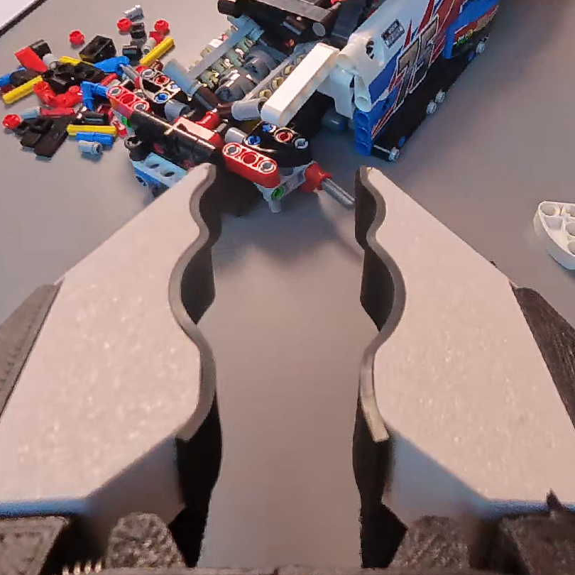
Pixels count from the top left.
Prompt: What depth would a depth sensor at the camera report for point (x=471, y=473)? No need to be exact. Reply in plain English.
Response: About 0.07 m from the camera.

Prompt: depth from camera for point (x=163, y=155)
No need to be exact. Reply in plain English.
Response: Around 0.22 m.

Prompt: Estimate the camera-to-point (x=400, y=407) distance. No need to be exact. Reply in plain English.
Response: About 0.08 m from the camera.

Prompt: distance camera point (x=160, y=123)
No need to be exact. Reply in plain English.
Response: It's about 0.21 m away.

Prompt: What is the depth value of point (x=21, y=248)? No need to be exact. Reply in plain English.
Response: 0.23 m or so.

